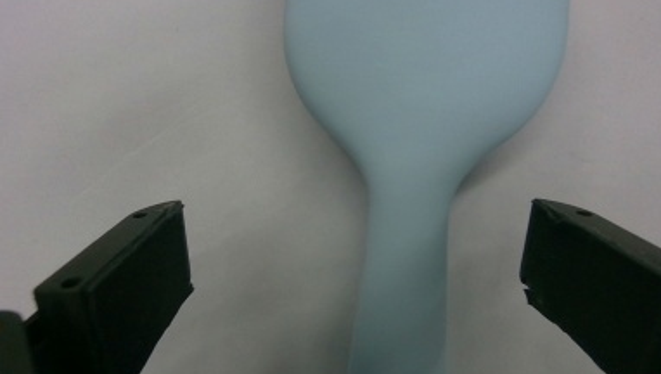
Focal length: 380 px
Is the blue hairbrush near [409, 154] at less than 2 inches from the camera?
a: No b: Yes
a
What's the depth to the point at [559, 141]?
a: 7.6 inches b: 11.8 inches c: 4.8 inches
c
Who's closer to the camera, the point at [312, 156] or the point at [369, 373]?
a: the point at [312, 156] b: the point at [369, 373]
b
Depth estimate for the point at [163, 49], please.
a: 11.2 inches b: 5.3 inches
b
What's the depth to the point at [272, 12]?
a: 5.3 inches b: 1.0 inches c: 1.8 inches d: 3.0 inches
a
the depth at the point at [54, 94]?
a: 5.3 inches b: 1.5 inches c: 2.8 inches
a
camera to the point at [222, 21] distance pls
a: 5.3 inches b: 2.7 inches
a
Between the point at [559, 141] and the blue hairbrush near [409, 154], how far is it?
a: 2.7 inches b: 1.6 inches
a
